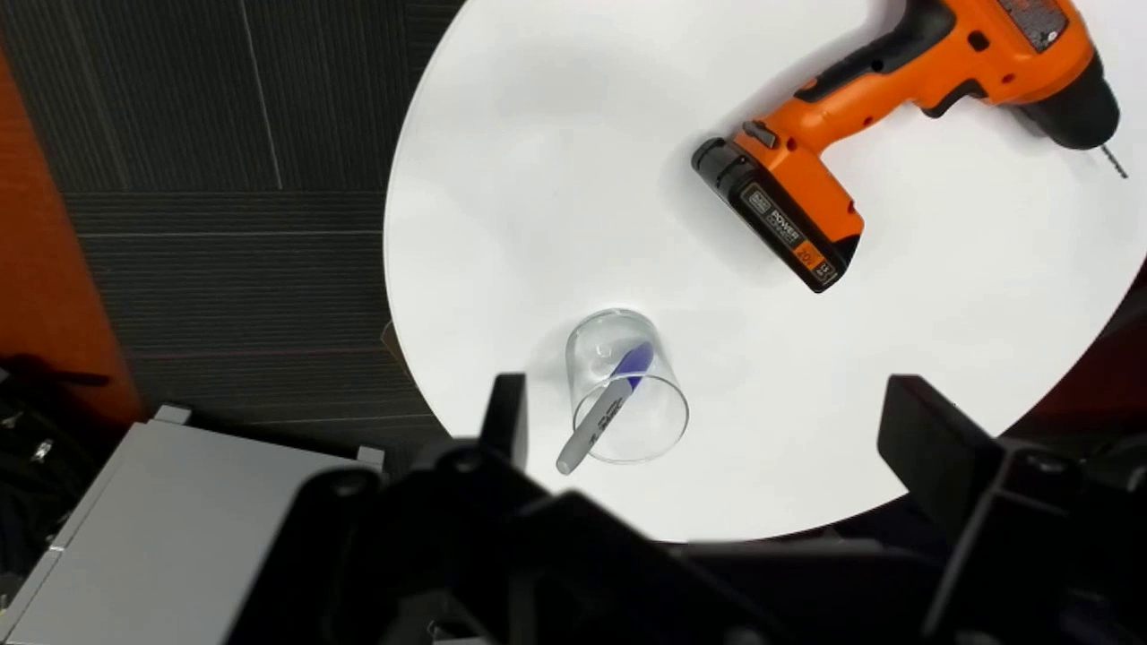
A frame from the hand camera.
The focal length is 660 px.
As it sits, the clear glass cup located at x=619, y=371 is 9 centimetres tall.
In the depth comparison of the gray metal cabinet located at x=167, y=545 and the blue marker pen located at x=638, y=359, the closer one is the blue marker pen.
